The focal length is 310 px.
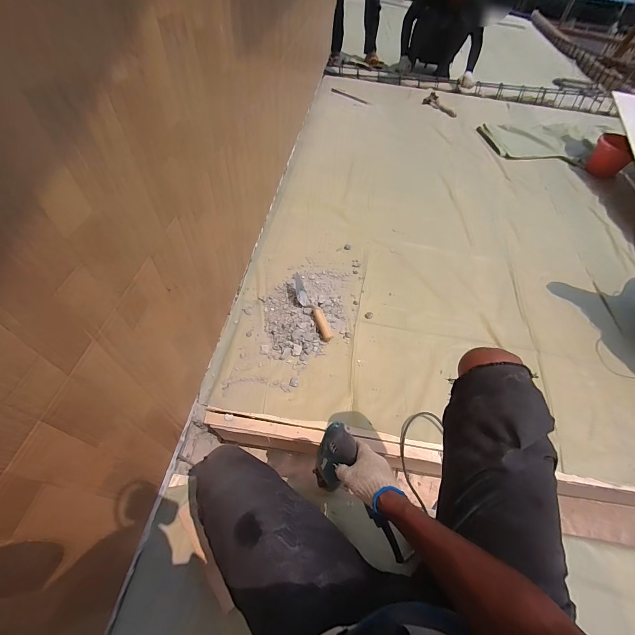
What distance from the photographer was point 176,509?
0.720 m

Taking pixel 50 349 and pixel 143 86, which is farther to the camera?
pixel 143 86

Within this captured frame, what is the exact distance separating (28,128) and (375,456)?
649 millimetres

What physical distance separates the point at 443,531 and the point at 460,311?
0.888 m

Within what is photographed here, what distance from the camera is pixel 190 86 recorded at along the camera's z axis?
49.5cm

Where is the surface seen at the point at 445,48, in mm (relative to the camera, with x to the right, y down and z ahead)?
(893, -1877, 2154)

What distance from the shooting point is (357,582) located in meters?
0.481

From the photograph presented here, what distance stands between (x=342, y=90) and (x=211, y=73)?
6.332ft

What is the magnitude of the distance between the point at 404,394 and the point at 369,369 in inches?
5.12

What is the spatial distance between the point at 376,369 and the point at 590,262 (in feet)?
3.810

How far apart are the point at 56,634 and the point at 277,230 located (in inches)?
47.78

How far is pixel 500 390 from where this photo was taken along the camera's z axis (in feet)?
1.452

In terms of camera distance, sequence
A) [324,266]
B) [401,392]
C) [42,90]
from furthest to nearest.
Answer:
[324,266], [401,392], [42,90]

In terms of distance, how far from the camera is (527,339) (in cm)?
108.6

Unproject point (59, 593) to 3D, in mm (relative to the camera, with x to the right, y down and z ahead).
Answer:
(-316, 339, 378)

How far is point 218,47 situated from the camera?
568mm

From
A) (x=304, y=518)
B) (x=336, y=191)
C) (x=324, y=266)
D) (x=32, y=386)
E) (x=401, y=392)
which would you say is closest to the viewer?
(x=32, y=386)

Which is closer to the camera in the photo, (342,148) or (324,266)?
(324,266)

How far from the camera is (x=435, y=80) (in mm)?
2247

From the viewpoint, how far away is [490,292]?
1223 millimetres

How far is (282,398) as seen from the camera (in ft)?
3.004

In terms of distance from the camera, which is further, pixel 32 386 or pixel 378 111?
pixel 378 111

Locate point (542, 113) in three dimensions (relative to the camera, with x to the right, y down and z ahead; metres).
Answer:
(1.420, -1.289, 1.950)
